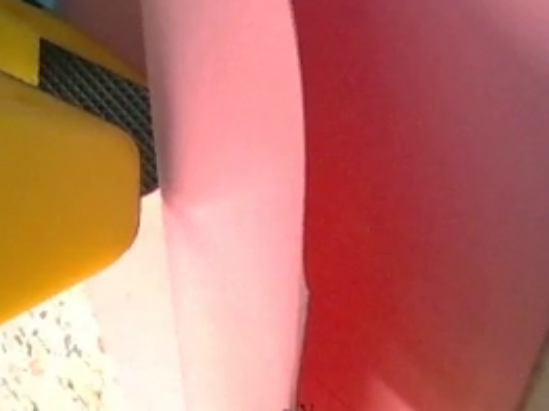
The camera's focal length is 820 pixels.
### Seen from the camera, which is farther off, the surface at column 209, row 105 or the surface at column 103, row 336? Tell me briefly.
The surface at column 103, row 336 sits farther back.

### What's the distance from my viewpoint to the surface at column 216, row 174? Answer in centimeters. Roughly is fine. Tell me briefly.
9cm, roughly.

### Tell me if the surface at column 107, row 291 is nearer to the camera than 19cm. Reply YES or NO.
YES

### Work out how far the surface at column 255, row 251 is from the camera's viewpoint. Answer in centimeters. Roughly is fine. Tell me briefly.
I'd say 9cm.

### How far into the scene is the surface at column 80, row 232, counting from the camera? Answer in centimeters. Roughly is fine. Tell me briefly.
About 9cm from the camera.

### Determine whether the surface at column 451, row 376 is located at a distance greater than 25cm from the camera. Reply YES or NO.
NO

